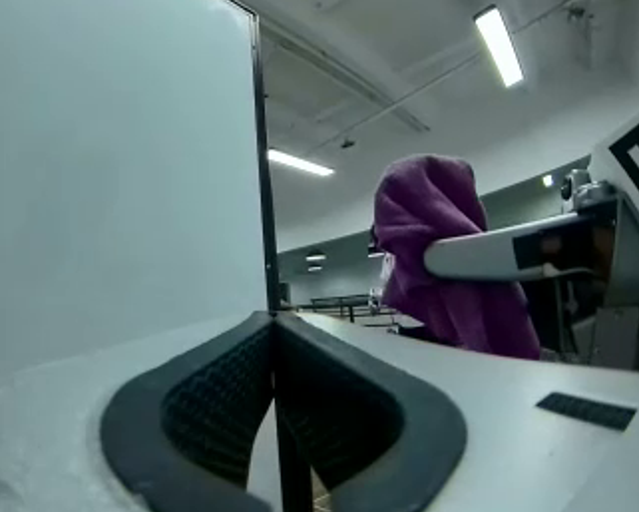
The spot at (x=76, y=146) appears at a camera distance of 8 inches.
Comparing the cloth at (x=428, y=202) and the spot at (x=518, y=84), the more distant object is the spot at (x=518, y=84).
Measured from the camera, the spot at (x=146, y=226) is 10 inches away.
Going straight from the spot at (x=150, y=240) to the cloth at (x=428, y=202) covers 10 inches.
Measured from the camera, the spot at (x=488, y=2) is 80 inches away.
